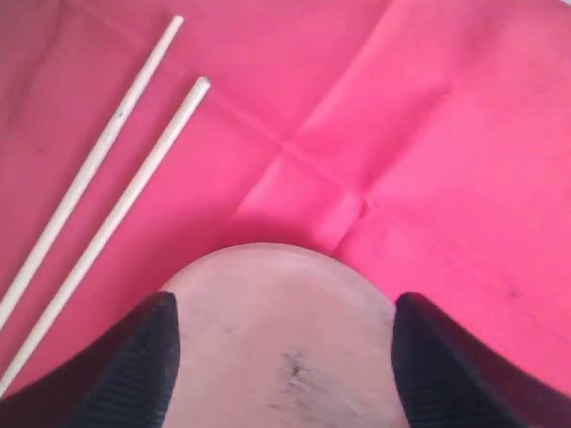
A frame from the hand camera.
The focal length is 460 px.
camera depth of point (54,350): 10.3 in
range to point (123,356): 3.4 in
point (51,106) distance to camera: 10.4 in
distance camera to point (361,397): 8.8 in
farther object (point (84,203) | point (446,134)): point (84,203)
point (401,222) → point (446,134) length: 1.9 in
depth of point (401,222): 8.9 in
